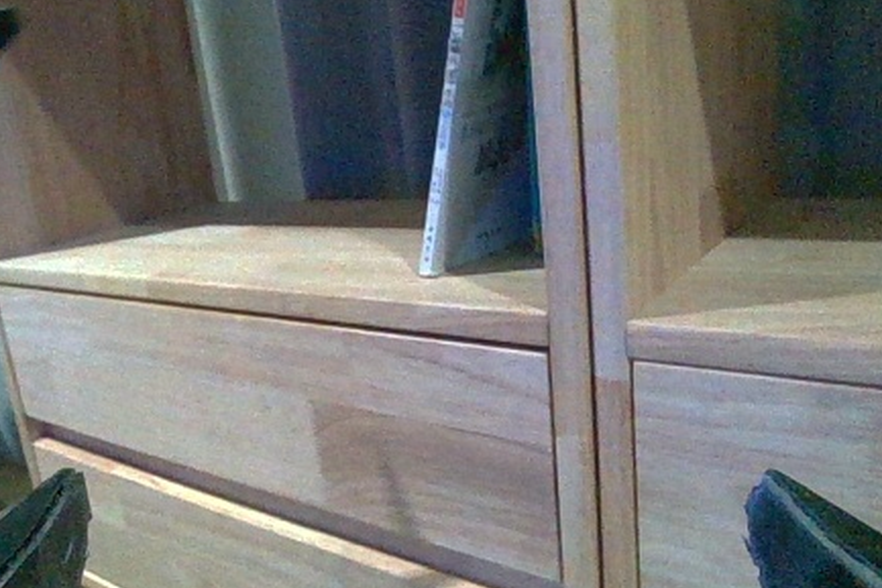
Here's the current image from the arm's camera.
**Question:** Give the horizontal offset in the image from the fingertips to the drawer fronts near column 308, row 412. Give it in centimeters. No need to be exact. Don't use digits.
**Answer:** left three centimetres

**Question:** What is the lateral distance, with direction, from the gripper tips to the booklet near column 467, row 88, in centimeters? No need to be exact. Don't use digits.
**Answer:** right six centimetres

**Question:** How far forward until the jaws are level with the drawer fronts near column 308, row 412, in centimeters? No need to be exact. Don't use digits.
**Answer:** thirty-six centimetres

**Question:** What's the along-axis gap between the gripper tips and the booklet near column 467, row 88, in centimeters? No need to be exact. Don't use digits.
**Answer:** thirty-seven centimetres

